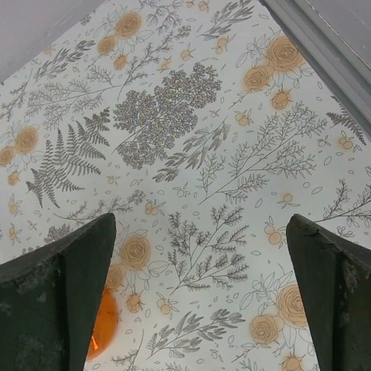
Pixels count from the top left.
<question>The grey wall rail located at [360, 85], relative to the gripper: left side or right side?
A. left B. right</question>
<answer>B</answer>
<question>gripper pushed 10 centimetres where it points... still short of the grey wall rail located at [360, 85]?
A. No B. Yes</question>
<answer>B</answer>
